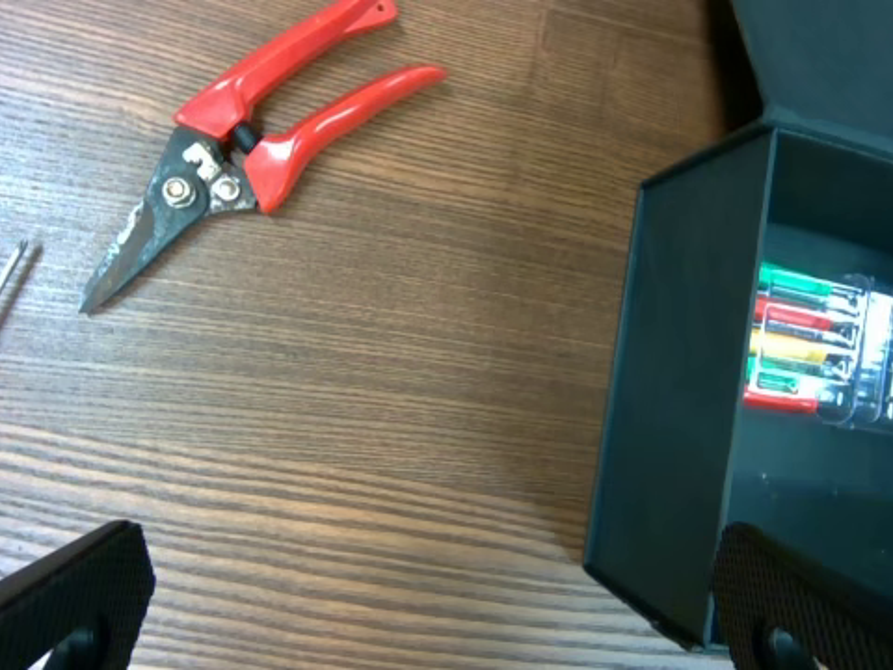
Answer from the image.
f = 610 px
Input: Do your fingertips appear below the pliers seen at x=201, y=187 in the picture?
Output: yes
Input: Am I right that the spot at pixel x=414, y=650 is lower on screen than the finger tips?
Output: yes
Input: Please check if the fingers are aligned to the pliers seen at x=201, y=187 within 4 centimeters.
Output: no
